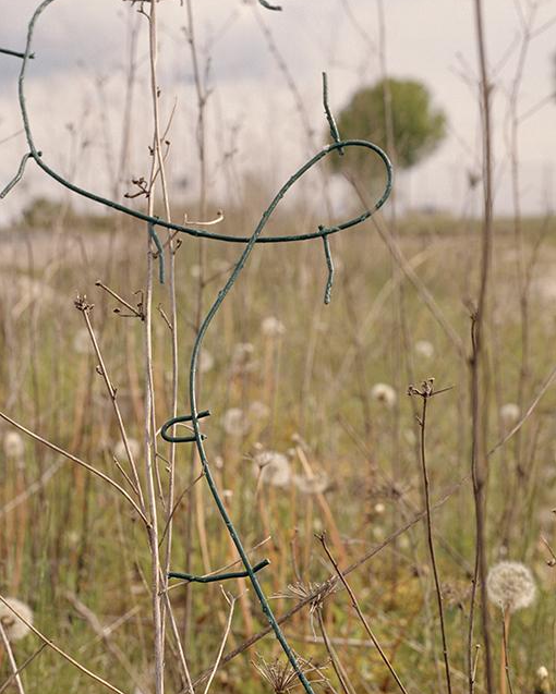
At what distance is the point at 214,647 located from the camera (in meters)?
1.96

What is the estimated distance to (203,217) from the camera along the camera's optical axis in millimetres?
1378

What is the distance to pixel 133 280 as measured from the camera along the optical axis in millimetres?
3153

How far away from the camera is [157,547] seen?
0.78 meters

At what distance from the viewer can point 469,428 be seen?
10.1ft

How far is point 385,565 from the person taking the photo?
93.1 inches

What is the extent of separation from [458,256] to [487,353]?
49.1 inches

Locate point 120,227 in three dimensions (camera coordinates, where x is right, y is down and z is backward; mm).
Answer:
(-402, -306, -2518)

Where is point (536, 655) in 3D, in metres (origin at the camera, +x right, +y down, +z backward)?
(0.48, 0.57, -1.85)

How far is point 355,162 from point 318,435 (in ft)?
16.8

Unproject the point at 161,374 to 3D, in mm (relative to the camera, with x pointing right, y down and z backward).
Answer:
(-304, 71, -2586)

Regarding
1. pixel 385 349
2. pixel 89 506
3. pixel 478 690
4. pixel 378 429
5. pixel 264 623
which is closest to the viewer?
pixel 478 690

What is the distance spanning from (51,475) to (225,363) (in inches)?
33.6

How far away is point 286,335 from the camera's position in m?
4.20

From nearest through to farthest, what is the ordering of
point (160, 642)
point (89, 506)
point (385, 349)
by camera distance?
point (160, 642) < point (89, 506) < point (385, 349)

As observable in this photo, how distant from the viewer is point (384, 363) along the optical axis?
4449 millimetres

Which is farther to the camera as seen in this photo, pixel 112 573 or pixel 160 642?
pixel 112 573

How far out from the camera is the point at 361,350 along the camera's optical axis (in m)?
2.50

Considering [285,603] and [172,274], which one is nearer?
[172,274]

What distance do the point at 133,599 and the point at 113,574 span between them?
21cm

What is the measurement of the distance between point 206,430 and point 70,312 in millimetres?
1023

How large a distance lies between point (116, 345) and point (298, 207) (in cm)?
146

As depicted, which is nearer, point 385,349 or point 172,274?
point 172,274
